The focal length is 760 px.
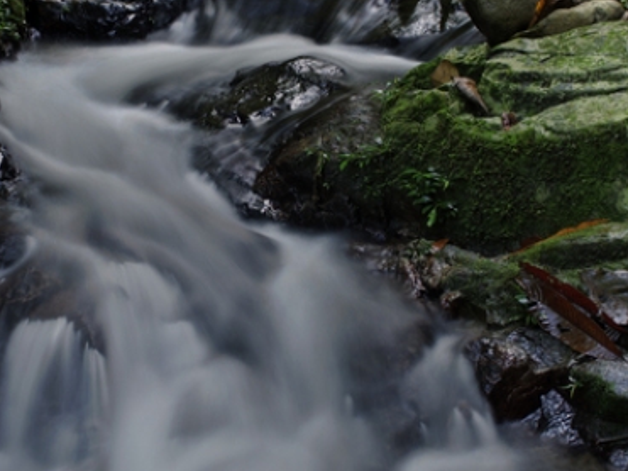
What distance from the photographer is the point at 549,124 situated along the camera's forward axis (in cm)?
436

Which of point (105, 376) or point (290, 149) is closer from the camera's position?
point (105, 376)

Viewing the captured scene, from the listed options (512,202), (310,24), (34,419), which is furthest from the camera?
(310,24)

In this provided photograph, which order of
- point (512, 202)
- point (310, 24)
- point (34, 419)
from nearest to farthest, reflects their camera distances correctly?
point (34, 419) → point (512, 202) → point (310, 24)

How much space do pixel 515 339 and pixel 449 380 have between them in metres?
0.38

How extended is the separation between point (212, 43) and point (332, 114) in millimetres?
2455

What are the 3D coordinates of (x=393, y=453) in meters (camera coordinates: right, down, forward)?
(0.37, 1.03, 3.78)

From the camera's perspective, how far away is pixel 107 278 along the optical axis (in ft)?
13.2

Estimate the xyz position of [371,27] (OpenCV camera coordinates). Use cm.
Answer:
(51, -186, 681)

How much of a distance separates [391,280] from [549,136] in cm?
117

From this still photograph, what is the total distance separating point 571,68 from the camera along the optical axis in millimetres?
4599

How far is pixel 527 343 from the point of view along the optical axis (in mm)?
3876

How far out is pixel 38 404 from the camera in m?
3.59

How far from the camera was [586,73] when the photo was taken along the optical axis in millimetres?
4545

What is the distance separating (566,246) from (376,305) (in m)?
1.04

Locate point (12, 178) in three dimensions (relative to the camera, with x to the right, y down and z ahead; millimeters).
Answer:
(-1828, -341, 4469)

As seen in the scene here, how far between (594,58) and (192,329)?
9.33 ft

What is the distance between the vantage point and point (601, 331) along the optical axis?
382cm

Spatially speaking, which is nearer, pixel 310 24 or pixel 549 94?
pixel 549 94

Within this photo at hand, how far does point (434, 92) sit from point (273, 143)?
3.73 ft

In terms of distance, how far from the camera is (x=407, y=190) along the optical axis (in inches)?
180

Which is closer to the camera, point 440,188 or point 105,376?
point 105,376

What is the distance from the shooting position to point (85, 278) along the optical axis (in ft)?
13.1
